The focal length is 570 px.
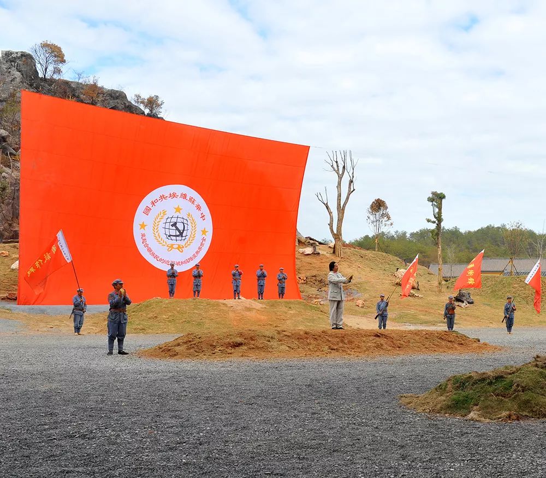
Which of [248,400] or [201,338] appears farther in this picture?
[201,338]

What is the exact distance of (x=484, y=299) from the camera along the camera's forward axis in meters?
37.6

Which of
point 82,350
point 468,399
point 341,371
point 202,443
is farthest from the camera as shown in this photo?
point 82,350

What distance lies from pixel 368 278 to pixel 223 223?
14.9 meters

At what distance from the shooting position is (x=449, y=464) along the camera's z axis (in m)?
4.87

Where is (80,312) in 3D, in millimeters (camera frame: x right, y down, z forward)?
(-6364, 2428, 18828)

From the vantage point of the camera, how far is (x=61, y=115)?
78.3ft

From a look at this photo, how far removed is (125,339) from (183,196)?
35.4ft

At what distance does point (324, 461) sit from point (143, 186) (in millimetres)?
22076

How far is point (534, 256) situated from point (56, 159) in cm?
6722

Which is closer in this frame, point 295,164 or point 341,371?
point 341,371

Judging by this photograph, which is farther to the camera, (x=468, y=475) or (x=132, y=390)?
(x=132, y=390)

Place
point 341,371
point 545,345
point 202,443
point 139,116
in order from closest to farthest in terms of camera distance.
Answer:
point 202,443 < point 341,371 < point 545,345 < point 139,116

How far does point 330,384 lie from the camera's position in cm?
872

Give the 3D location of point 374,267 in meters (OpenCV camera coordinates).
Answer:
(7.88, 2.19, 44.28)

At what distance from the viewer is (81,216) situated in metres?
24.3

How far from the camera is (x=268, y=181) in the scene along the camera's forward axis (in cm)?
2905

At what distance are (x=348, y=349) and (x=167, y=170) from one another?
15672 millimetres

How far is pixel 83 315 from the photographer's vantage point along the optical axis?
2005 cm

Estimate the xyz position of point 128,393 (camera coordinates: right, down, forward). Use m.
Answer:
(-2.00, 2.13, 7.87)

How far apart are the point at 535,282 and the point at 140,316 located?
16418 millimetres

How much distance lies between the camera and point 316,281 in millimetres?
37719

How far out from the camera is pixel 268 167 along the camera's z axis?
29.0 m
